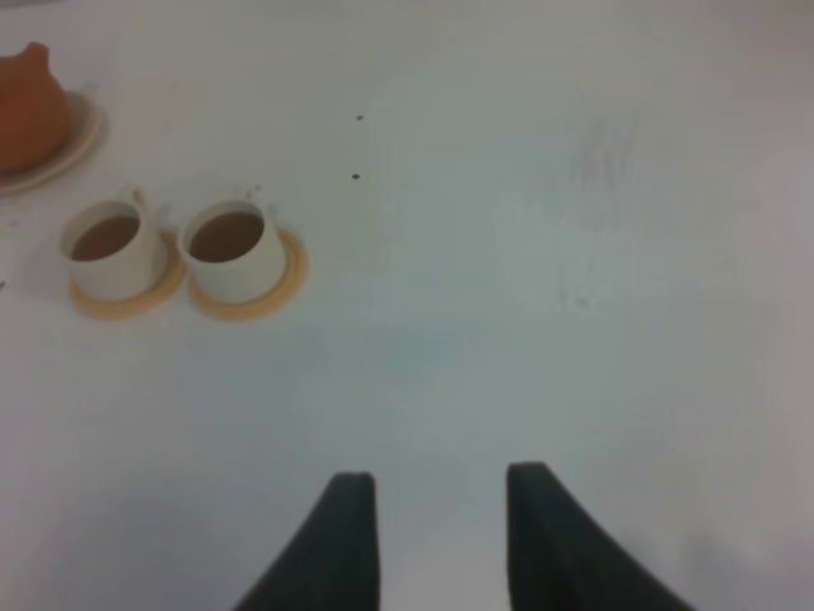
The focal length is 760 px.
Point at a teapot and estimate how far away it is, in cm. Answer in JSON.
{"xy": [26, 108], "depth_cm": 52.5}
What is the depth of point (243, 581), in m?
0.349
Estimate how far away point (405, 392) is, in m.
0.397
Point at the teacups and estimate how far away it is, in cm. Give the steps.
Location: (115, 248)
Edges: (89, 208), (136, 295)
Apparent size = sqrt((136 - 89)^2 + (295 - 208)^2) = 99 px
Actual size: about 6.0 cm
Depth = focal length * actual size / apparent size = 760 * 6.0 / 99 = 46.1 cm
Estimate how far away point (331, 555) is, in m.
0.090
